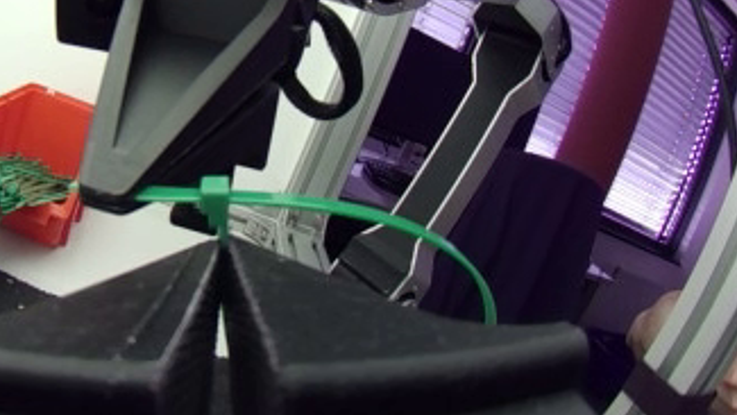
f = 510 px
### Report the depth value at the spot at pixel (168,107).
Approx. 10.7cm.

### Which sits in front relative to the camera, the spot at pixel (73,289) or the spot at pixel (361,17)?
The spot at pixel (73,289).

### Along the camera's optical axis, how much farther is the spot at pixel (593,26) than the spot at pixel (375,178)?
Approx. 109.3cm.

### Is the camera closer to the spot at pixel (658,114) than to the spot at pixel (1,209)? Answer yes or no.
No.

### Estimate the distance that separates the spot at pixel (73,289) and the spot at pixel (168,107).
Approx. 43.5cm.

